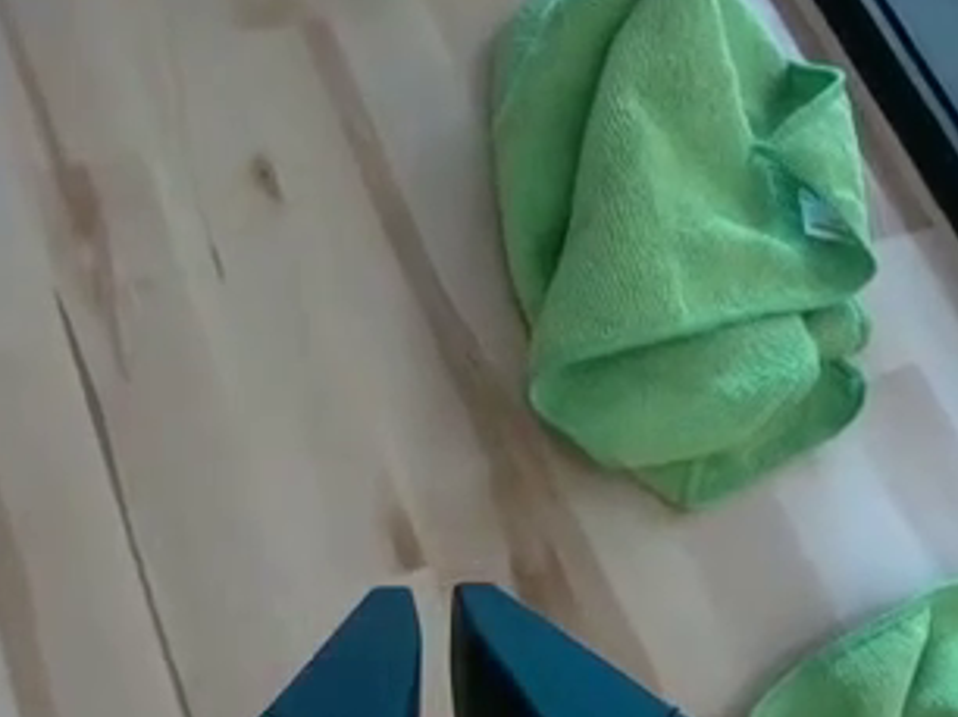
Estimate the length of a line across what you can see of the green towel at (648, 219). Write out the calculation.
Physical span ≈ 13.5 cm
Opposite edges: (505, 243), (863, 184)
Span in the image = √((863 - 505)² + (243 - 184)²) = 363 px
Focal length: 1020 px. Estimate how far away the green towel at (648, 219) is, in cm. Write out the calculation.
Distance = focal length × physical span / span in the image = 1020 × 13.5 / 363 = 37.9 cm
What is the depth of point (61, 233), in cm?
34.8
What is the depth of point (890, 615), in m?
0.328
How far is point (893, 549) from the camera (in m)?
0.362
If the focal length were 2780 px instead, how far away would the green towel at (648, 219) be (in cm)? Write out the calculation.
Distance = focal length × physical span / span in the image = 2780 × 13.5 / 363 = 103.4 cm
